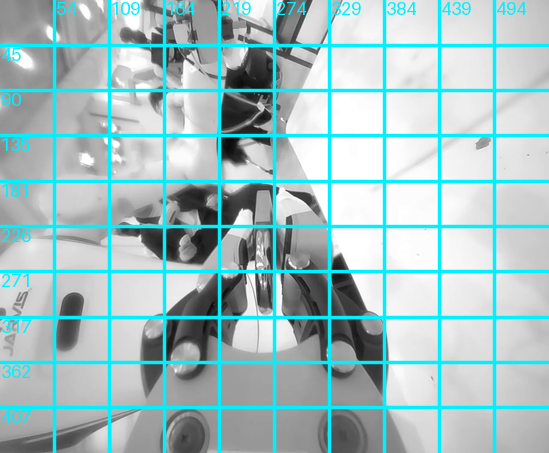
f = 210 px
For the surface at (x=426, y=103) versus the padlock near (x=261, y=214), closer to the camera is the padlock near (x=261, y=214).
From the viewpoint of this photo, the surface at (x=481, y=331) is nineteen centimetres away.
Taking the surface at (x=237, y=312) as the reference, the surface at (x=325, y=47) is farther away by thirty-six centimetres.
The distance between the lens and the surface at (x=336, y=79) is forty-one centimetres.
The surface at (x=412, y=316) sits twenty-five centimetres from the camera.
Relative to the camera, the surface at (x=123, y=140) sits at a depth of four hundred thirty-one centimetres.
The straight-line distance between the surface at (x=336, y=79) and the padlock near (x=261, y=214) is forty-four centimetres.
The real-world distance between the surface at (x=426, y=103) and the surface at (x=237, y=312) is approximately thirty-two centimetres.
